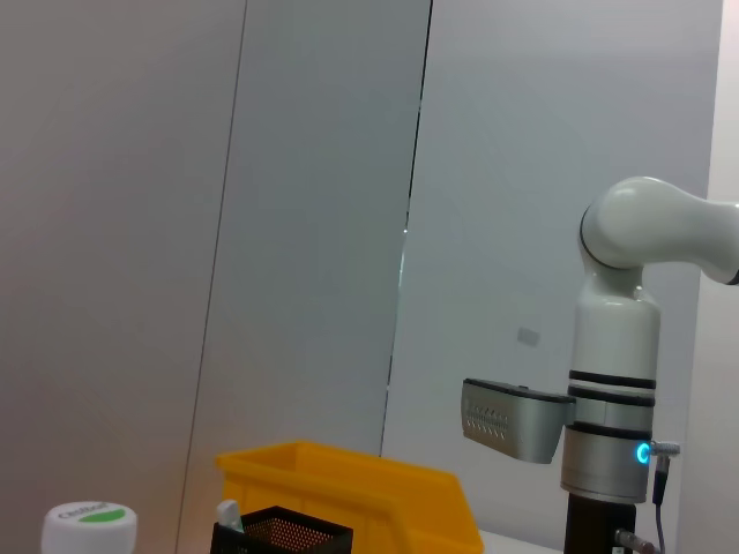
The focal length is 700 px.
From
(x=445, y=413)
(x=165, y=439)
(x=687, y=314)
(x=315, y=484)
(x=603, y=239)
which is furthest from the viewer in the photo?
(x=445, y=413)

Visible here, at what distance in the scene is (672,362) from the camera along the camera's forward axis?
886 millimetres

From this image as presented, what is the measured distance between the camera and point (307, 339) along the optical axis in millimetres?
848

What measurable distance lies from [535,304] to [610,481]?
0.469 metres

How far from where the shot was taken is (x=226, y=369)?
72.4 centimetres

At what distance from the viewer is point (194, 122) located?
65.8 centimetres

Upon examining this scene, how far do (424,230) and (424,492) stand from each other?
455mm

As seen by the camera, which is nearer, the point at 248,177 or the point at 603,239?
the point at 603,239

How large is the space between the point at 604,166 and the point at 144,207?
0.612 m

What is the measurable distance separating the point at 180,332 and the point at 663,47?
28.08 inches

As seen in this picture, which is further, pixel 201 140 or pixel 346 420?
pixel 346 420

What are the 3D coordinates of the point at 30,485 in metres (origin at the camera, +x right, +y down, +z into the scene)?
(-0.253, 0.157, 0.543)

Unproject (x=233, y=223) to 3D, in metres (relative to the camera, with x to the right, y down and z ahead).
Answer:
(-0.130, -0.058, 0.714)

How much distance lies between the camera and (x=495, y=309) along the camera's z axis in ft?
3.224

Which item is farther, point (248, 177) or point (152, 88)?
point (248, 177)

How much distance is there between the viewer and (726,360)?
1.990 metres

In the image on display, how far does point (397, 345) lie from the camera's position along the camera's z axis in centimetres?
103.6

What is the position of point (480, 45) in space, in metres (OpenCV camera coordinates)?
(0.173, -0.341, 1.027)

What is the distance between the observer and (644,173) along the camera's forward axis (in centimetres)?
92.1

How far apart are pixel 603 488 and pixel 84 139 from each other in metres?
0.472

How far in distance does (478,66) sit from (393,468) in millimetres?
612

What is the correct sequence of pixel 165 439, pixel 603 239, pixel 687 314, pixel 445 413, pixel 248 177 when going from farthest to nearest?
pixel 445 413
pixel 687 314
pixel 248 177
pixel 165 439
pixel 603 239

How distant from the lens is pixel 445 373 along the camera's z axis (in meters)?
1.004
